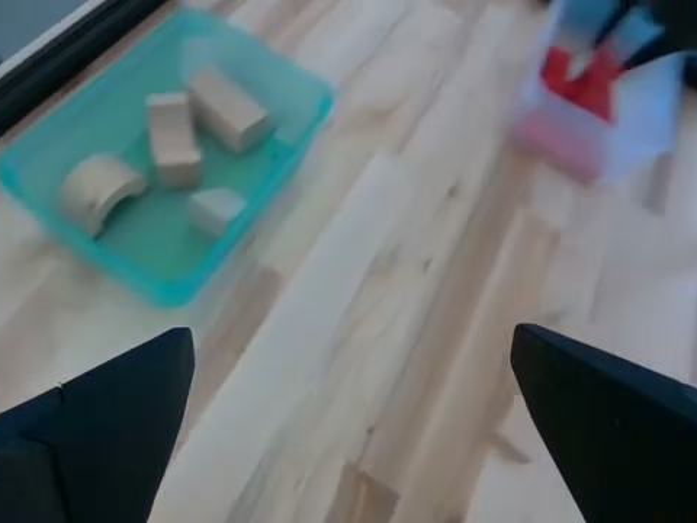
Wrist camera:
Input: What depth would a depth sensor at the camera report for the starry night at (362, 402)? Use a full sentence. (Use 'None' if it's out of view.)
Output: None
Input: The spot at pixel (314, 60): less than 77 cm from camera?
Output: yes
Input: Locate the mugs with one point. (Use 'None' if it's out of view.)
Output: None
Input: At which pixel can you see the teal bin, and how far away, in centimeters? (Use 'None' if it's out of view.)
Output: (166, 262), 31.2 cm
